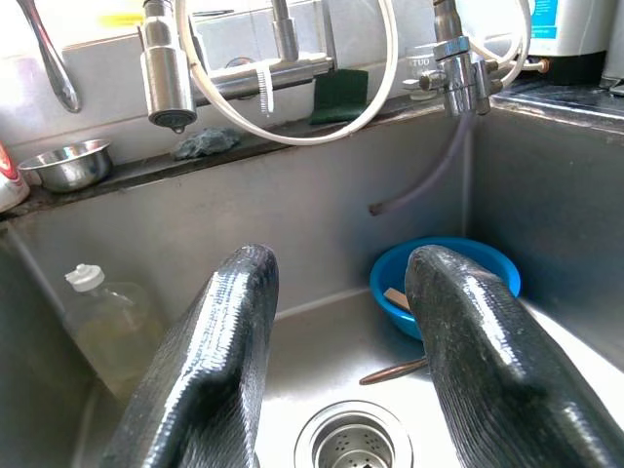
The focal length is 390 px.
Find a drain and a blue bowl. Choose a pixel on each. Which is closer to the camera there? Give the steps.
Drain: pixel (349, 434), depth ≈ 37.2 cm
Blue bowl: pixel (388, 270), depth ≈ 49.8 cm
Comparison: 37.2 < 49.8
Closer to the camera: drain
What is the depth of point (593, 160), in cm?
33.0
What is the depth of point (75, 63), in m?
0.400
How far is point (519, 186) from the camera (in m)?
0.422
